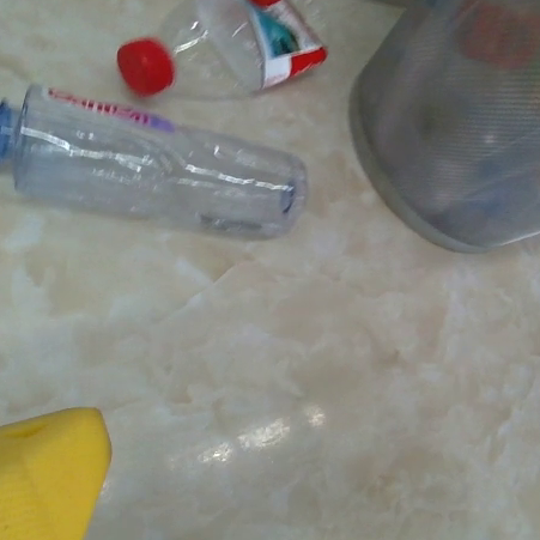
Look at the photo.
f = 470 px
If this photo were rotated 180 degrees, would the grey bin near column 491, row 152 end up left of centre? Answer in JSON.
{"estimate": "yes"}
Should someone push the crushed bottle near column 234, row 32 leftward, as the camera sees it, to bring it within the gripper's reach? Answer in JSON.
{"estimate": "no"}
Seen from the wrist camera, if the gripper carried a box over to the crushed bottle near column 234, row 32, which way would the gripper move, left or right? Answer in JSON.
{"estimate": "left"}
